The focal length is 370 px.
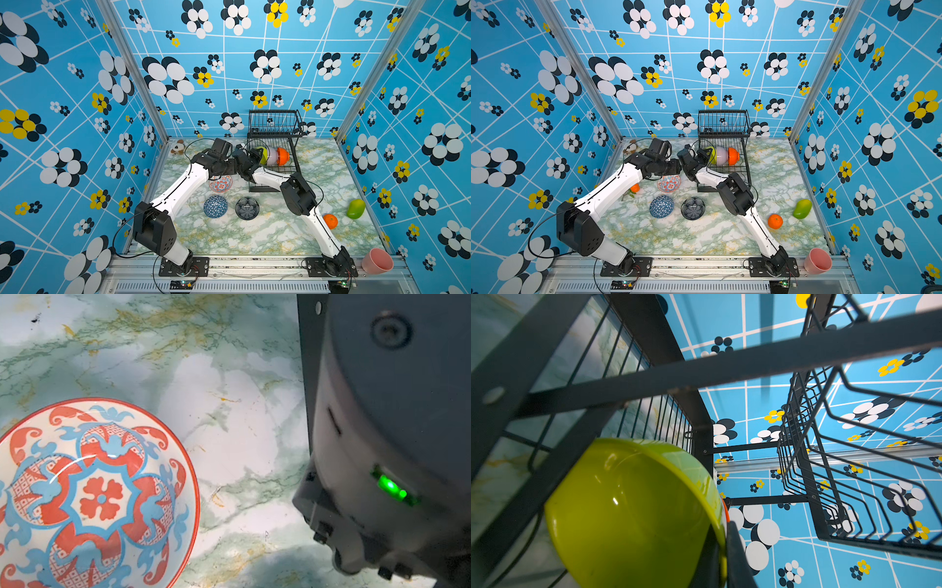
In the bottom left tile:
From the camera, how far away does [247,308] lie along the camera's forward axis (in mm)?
290

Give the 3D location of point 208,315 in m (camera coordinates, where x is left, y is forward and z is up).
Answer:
(0.021, 0.282, 0.095)

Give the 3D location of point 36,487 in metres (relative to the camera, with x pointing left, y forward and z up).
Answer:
(0.128, 0.241, -0.027)

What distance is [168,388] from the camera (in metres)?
0.277

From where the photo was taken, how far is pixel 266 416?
296 millimetres

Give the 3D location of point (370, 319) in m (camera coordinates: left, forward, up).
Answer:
(-0.023, 0.060, 0.019)

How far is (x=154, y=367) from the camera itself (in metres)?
0.274

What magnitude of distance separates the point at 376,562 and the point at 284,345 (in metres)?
0.218

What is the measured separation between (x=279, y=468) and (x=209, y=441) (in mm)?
60

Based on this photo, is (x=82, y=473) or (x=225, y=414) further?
(x=225, y=414)

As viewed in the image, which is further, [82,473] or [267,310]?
[267,310]

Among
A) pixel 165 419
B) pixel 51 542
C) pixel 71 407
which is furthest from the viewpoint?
pixel 165 419

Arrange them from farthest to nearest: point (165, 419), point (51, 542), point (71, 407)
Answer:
1. point (165, 419)
2. point (51, 542)
3. point (71, 407)

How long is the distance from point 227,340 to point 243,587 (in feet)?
0.591

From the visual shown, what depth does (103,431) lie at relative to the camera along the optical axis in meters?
0.242

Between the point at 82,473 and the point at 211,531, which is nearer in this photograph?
the point at 82,473

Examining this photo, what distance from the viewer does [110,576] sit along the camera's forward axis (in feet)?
0.810

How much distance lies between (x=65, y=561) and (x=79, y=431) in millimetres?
80

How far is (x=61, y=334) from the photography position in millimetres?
258

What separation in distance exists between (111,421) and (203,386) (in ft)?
0.263

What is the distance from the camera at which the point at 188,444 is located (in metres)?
0.282

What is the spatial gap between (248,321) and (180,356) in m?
0.063

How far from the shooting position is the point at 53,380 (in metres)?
0.258
